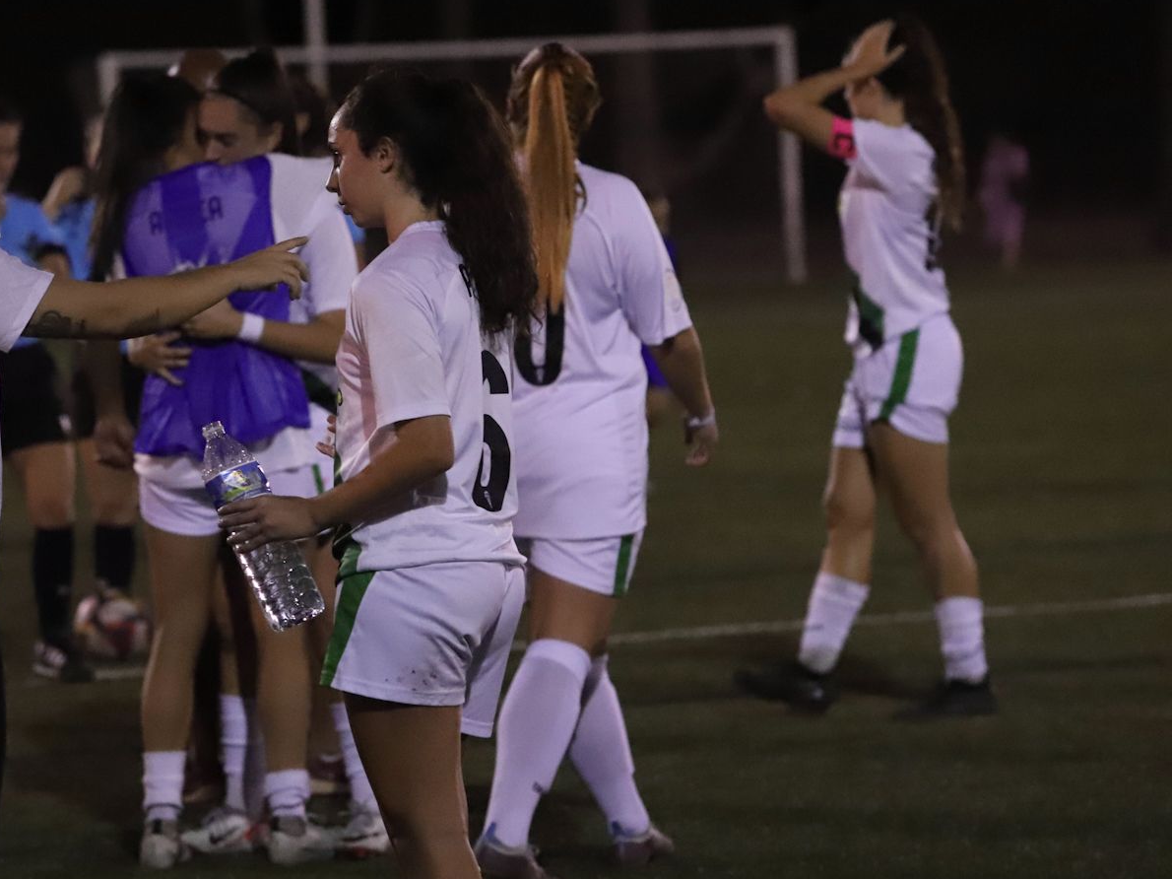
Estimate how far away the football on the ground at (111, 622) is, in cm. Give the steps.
Endpoints: (73, 626), (150, 626)
True size ≈ 28.6 cm
Size in the image = 150 - 73 = 77 px
Focal length ≈ 4450 px
Depth = focal length · true size / size in the image = 4450 · 28.6 / 77 = 1652.9 cm
